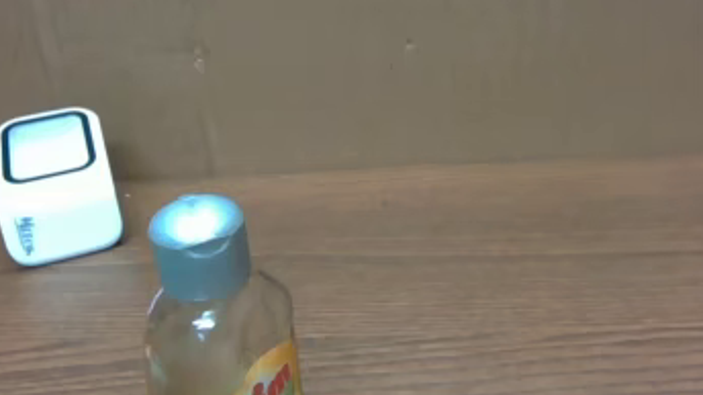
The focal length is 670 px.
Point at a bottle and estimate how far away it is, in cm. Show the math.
Pixel: (217, 342)
Edges: (151, 392), (296, 370)
Size in the image = sqrt((296 - 151)^2 + (392 - 370)^2) = 147 px
Physical size ≈ 5.2 cm
Distance from the camera = focal length * physical size / size in the image = 670 * 5.2 / 147 = 23.7 cm
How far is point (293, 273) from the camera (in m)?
0.48
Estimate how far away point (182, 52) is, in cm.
60.9
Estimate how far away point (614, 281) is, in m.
0.43
